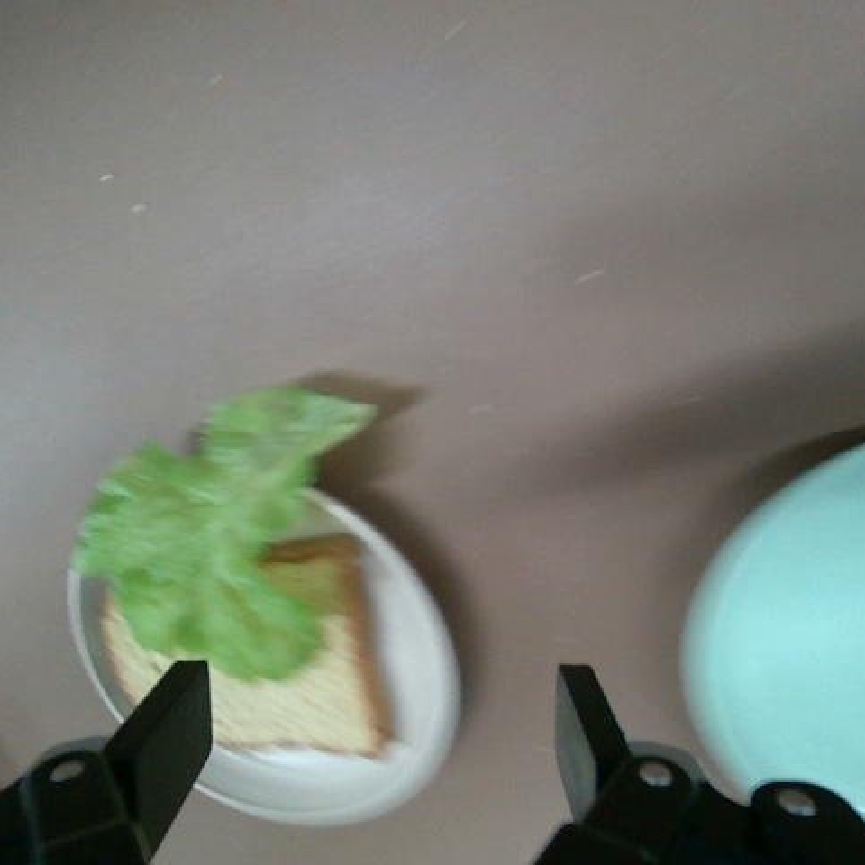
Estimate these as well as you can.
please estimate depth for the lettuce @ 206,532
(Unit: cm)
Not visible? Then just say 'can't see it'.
The lettuce @ 206,532 sits 28.9 cm from the camera.
